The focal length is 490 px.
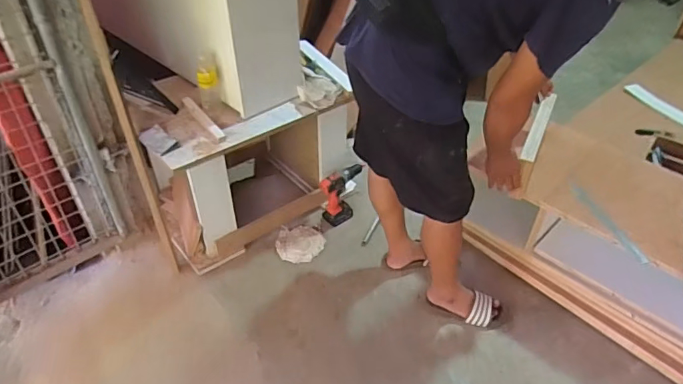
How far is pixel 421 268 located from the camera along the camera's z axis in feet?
5.758

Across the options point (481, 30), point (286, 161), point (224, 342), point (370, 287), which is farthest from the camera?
point (286, 161)

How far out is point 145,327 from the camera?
1632 mm

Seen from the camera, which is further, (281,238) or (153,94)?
(281,238)

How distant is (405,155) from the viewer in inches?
48.61

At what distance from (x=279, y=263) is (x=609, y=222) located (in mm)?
1085

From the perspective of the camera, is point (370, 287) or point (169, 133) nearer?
point (169, 133)

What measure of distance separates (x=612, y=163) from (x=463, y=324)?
2.437 feet

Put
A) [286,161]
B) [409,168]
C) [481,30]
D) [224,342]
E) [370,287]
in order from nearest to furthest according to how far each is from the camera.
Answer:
[481,30] → [409,168] → [224,342] → [370,287] → [286,161]

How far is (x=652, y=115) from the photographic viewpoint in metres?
2.359

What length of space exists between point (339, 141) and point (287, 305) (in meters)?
0.650

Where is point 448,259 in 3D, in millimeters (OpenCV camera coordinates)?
(318, 201, 1445)

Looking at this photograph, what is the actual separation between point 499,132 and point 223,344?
3.398 feet

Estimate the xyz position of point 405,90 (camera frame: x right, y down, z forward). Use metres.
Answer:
(0.145, -0.230, 1.098)

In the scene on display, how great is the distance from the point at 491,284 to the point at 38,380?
1545 mm

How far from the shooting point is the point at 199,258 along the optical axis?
1.735m

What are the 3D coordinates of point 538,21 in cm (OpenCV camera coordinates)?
(39.5, -34.3, 97.4)

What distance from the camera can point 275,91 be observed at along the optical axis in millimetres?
1706

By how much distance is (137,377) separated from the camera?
1526 millimetres

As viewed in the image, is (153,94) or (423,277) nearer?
(153,94)

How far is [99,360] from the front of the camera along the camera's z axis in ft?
5.225

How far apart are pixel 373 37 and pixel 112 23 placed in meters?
1.192

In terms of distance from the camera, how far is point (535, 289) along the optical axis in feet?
5.422
